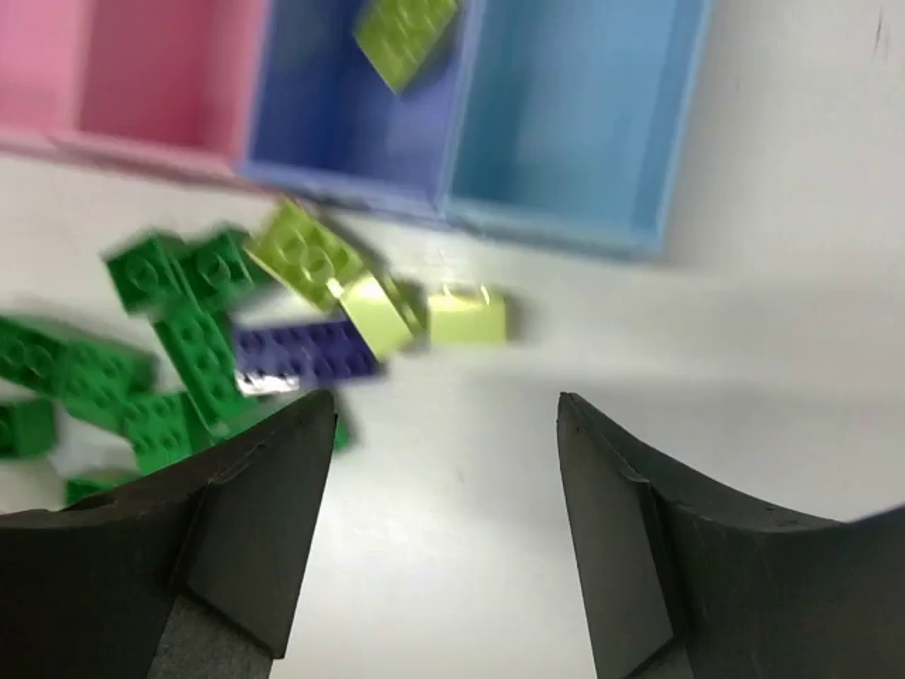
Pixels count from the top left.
Operator: Which of right or left would make the claim 'the purple brick at [308, 352] isn't on the gripper's ___' the truth, judging by the camera view? Format: JSON
Robot: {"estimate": "right"}
Operator: To look directly at the purple brick at [308, 352], should a person sharing the camera's viewpoint turn right or left? Format: JSON
Robot: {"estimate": "left"}
